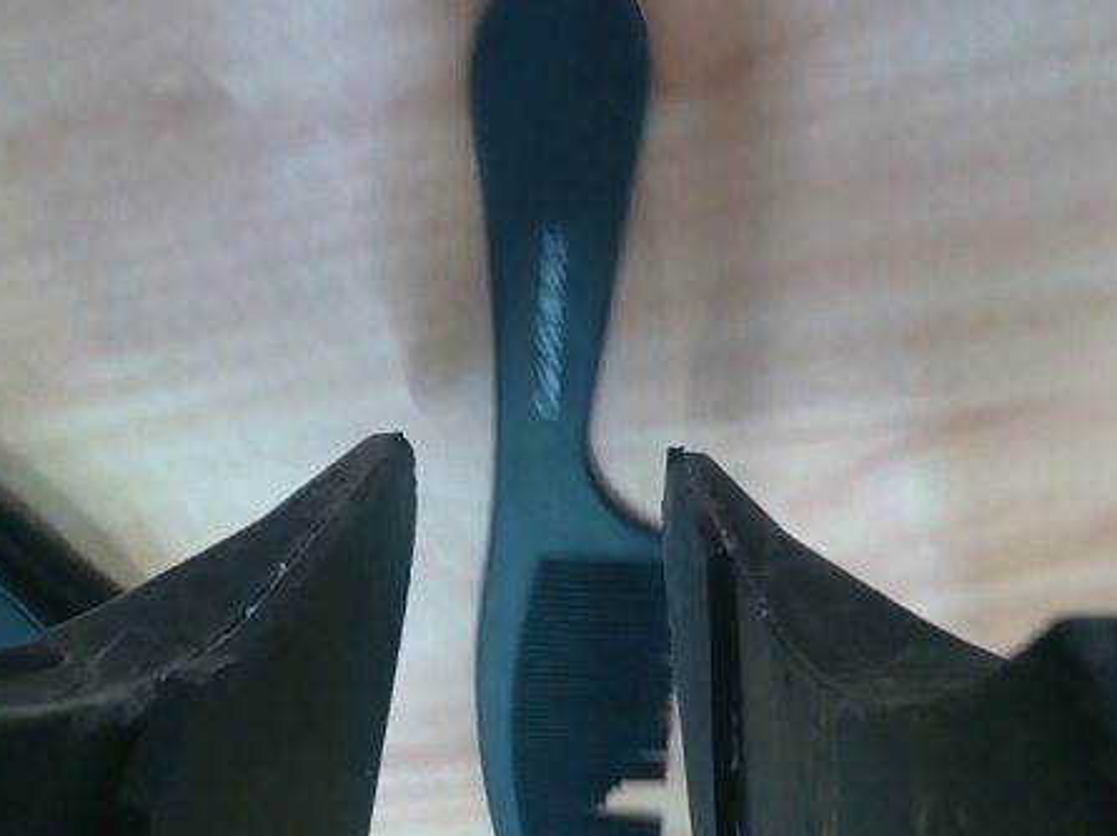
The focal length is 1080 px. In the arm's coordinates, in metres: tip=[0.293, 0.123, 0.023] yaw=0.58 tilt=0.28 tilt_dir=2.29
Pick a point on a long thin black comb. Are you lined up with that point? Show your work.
Long thin black comb: pixel (577, 604)
Where the gripper would land: (540, 414)
Offset right in the picture ≈ 0.005 m
Offset up in the picture ≈ -0.040 m
Picture right, in the arm's axes = (cos(yaw), sin(yaw)) = (cos(0.58), sin(0.58)) = (0.836, 0.548)
Picture up, in the arm's axes = (-sin(yaw), cos(yaw)) = (-0.548, 0.836)
Move = offset right * picture right + offset up * picture up = 0.005 * (0.836, 0.548) + (-0.040) * (-0.548, 0.836) = (0.026, -0.031) m
Goal = tip + move = (0.293, 0.123) + (0.026, -0.031) = (0.319, 0.092) m
Distance to move = sqrt(0.026^2 + (-0.031)^2) = 0.040 m
Lined up (within 0.02 m)? 0.040 >= 0.02, so no
